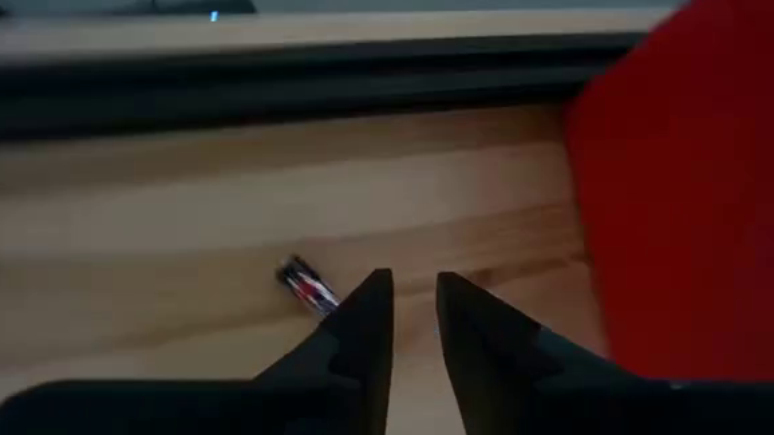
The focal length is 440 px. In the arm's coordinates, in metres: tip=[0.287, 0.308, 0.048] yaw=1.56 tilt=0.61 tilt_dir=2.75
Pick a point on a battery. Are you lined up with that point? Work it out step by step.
Battery: at (305, 287)
Going straight down, the gripper lands at: (371, 293)
Offset right in the image ≈ -0.023 m
Offset up in the image ≈ 0.002 m
Image right, in the arm's axes = (cos(yaw), sin(yaw)) = (cos(1.56), sin(1.56)) = (0.011, 1.000)
Image up, in the arm's axes = (-sin(yaw), cos(yaw)) = (-1.000, 0.011)
Move = offset right * image right + offset up * image up = -0.023 * (0.011, 1.000) + 0.002 * (-1.000, 0.011) = (-0.002, -0.023) m
Target = tip + move = (0.287, 0.308) + (-0.002, -0.023) = (0.285, 0.285) m
Distance to move = sqrt((-0.002)^2 + (-0.023)^2) = 0.023 m
Lined up (within 0.02 m)? 0.023 >= 0.02, so no
